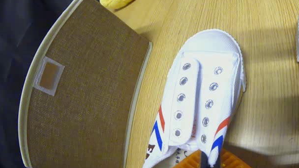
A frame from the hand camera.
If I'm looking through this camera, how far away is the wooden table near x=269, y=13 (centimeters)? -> 16.5cm
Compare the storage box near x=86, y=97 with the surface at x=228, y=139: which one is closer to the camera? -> the surface at x=228, y=139
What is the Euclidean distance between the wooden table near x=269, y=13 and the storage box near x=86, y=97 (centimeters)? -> 27.8cm
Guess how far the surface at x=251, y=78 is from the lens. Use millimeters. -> 154mm
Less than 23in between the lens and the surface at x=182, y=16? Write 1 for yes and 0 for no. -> 1
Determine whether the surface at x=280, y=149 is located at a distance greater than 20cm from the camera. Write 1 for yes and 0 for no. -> 0
